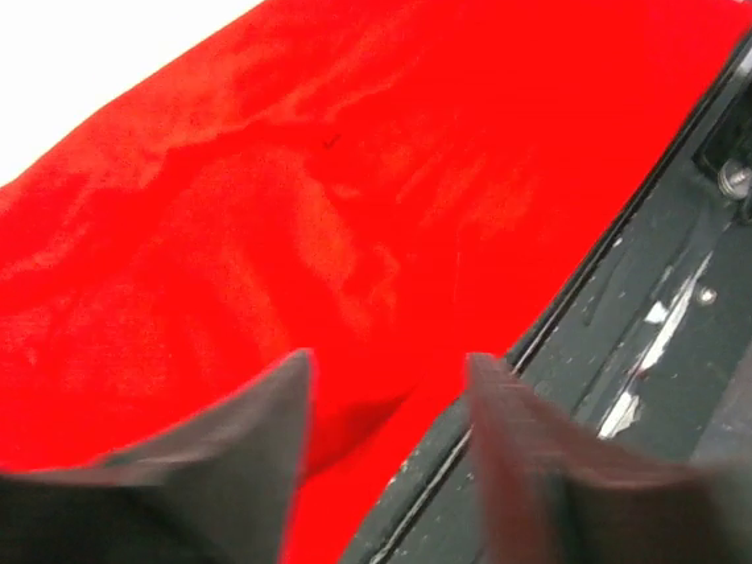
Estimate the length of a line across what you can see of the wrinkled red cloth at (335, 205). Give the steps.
Real size ≈ 25.0 cm
Edges: (163, 68), (510, 344)
Size in the image = √((510 - 163)² + (344 - 68)²) = 443 px
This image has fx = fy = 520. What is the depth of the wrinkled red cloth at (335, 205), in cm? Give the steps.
Distance from the camera = focal length · real size / size in the image = 520 · 25.0 / 443 = 29.3 cm
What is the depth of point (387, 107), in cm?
31.5
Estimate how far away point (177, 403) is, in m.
0.253
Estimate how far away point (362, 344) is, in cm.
28.3
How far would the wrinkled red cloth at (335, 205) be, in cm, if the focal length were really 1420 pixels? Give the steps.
Distance from the camera = focal length · real size / size in the image = 1420 · 25.0 / 443 = 80.1 cm
